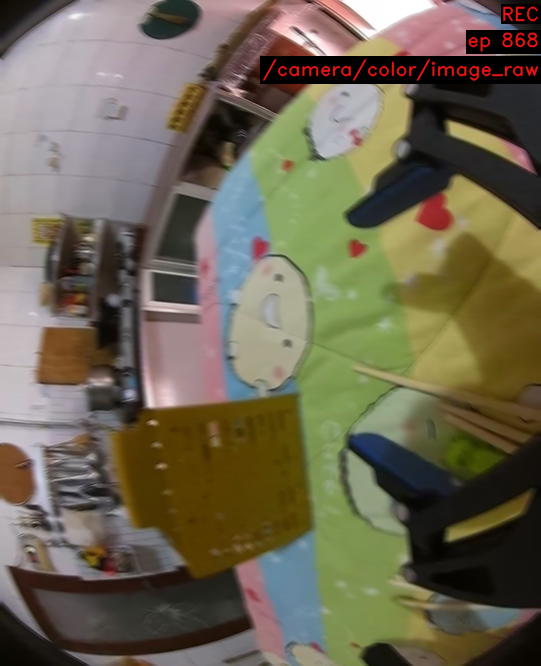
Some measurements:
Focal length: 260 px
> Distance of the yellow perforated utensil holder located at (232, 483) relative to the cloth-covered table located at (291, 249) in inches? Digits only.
8.2
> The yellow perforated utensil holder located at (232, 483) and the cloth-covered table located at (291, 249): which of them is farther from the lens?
cloth-covered table
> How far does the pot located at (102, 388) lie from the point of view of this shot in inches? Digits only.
40.0
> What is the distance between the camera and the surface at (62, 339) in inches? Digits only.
51.7
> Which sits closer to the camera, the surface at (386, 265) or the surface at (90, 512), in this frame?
surface at (386, 265)
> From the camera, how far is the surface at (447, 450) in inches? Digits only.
4.6
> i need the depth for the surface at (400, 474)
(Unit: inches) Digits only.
2.7
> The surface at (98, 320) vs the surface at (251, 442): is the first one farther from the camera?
yes
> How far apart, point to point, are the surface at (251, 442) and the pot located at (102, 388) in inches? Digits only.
45.9
